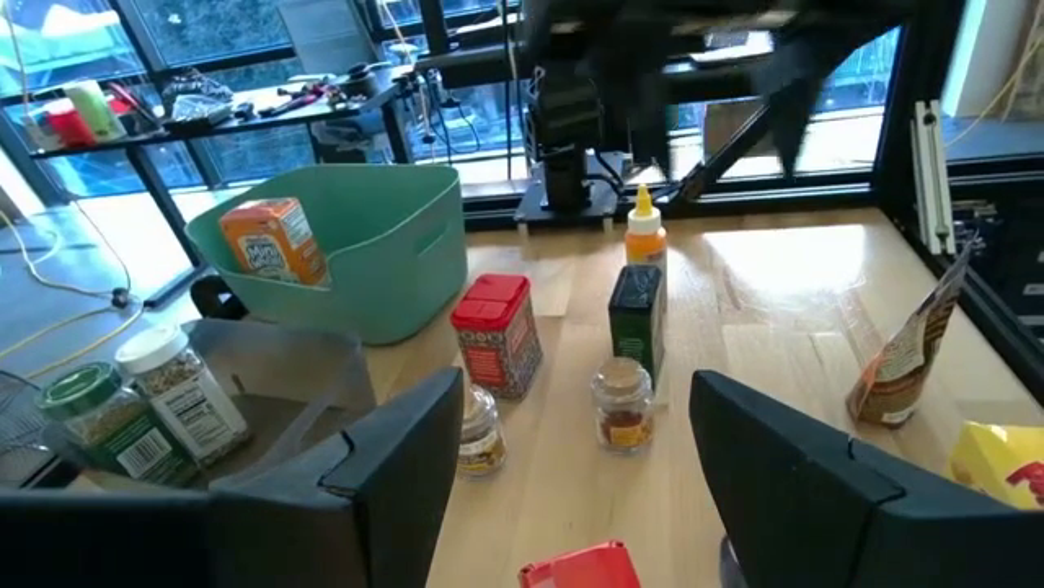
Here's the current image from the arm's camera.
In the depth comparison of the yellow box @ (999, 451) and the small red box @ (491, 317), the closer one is the yellow box.
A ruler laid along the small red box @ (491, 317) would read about 0.10 m.
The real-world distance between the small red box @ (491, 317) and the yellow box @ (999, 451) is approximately 0.28 m.
